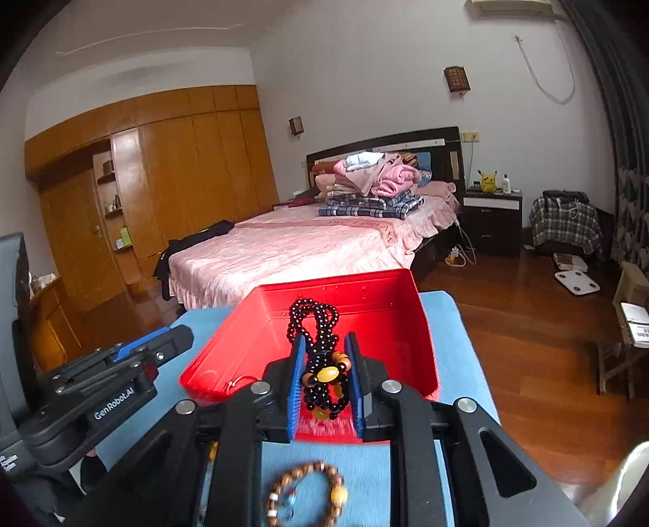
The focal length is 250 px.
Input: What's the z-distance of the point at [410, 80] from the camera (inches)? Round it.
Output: 68 inches
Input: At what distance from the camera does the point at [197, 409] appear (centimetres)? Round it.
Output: 6 centimetres
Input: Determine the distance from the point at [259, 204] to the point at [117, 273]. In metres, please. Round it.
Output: 2.36 metres
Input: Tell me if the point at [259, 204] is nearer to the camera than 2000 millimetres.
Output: No
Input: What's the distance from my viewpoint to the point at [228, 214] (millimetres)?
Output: 3260 millimetres
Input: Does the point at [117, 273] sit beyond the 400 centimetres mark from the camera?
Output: No
